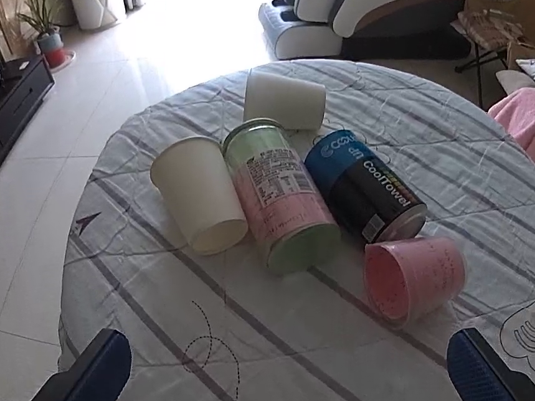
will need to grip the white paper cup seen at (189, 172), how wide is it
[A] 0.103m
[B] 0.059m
B
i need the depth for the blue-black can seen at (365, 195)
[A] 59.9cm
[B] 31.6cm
B
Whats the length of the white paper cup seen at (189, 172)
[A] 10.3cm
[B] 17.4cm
A
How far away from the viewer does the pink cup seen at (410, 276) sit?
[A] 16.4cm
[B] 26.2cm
B
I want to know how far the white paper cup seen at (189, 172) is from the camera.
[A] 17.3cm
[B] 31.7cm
B
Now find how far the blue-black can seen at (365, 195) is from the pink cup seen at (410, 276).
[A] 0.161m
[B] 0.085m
B
